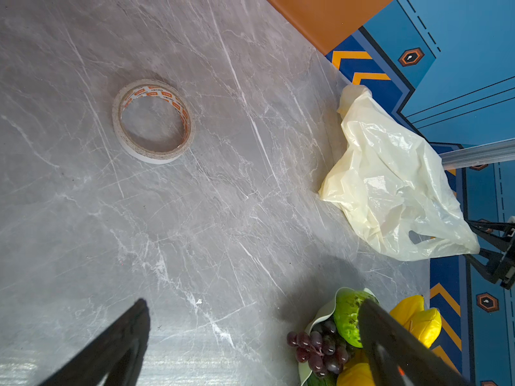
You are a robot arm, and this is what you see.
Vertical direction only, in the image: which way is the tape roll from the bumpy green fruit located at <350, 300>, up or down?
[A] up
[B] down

A

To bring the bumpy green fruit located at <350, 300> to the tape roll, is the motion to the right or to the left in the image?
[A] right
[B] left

B

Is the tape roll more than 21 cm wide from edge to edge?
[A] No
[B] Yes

A

